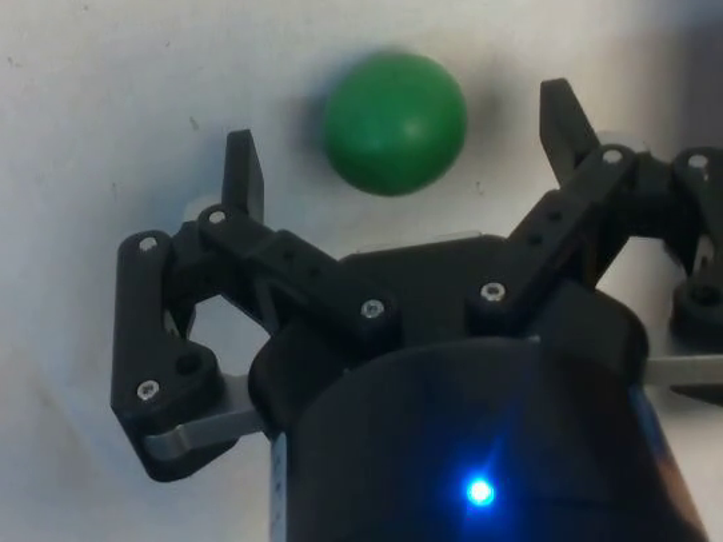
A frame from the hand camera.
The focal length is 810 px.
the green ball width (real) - 0.04 m
